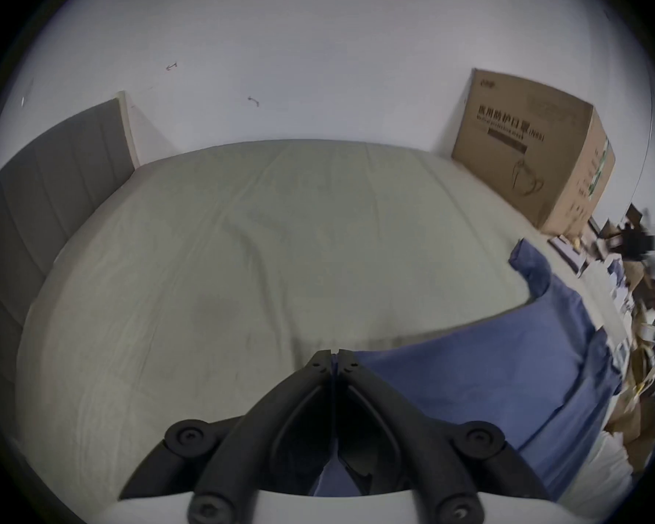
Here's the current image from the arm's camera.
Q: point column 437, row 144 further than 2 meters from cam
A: No
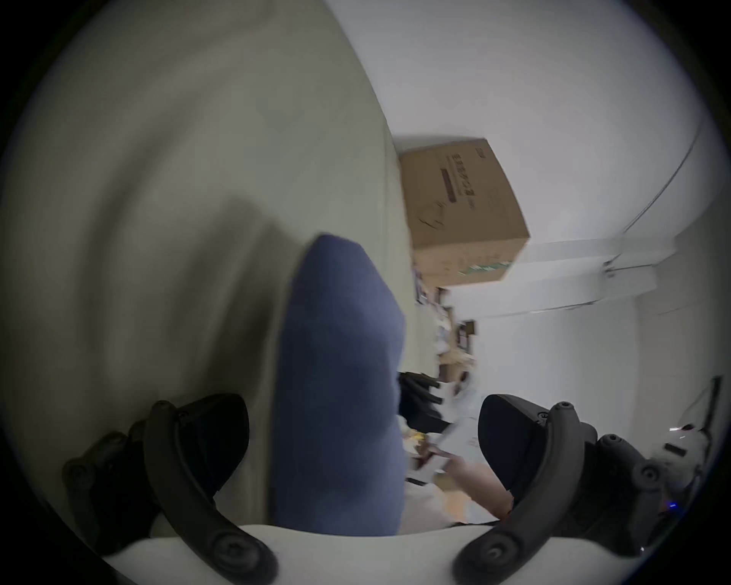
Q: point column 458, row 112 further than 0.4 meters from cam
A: Yes
